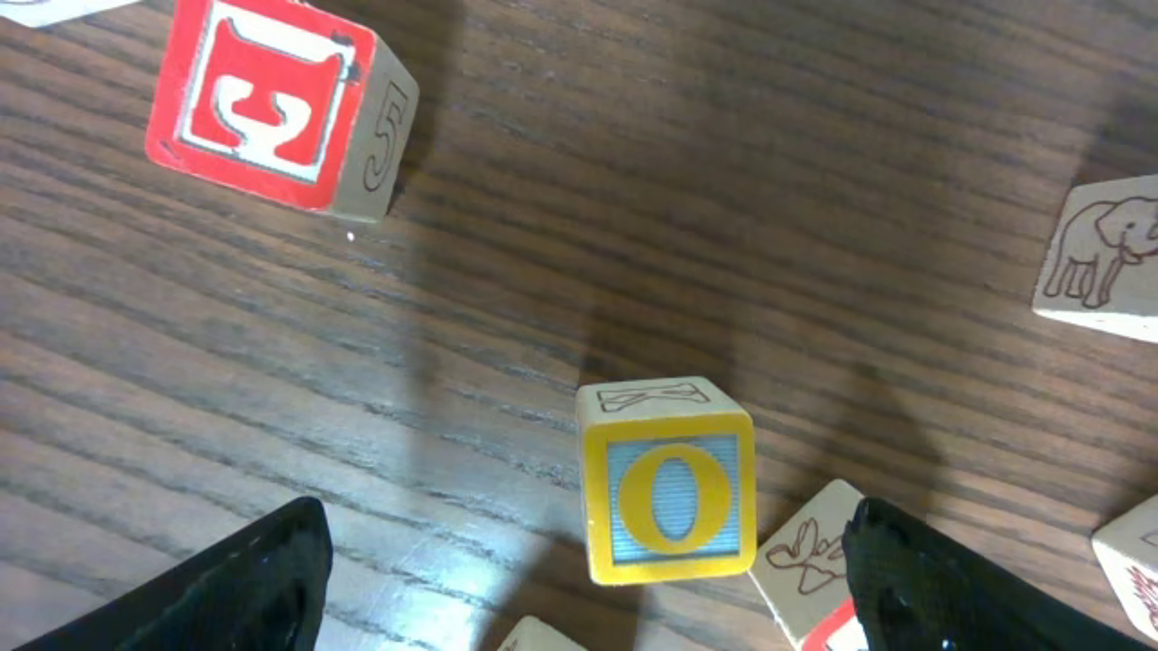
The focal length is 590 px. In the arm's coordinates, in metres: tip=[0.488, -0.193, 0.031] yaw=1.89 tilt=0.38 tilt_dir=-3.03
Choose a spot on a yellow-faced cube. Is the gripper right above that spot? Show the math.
Yellow-faced cube: pixel (670, 442)
Spot straight below the gripper: (575, 522)
Error right in the image ≈ 0.016 m
Error up in the image ≈ 0.015 m
Image right, in the arm's axes = (cos(yaw), sin(yaw)) = (cos(1.89), sin(1.89)) = (-0.314, 0.949)
Image up, in the arm's axes = (-sin(yaw), cos(yaw)) = (-0.949, -0.314)
Move = error right · image right + error up · image up = 0.016 · (-0.314, 0.949) + 0.015 · (-0.949, -0.314) = (-0.019, 0.010) m
New position = tip + move = (0.488, -0.193) + (-0.019, 0.010) = (0.469, -0.183) m
Length of the move = √((-0.019)² + 0.010²) = 0.021 m
Lined up (within 0.02 m)? 0.021 ≥ 0.02, so no
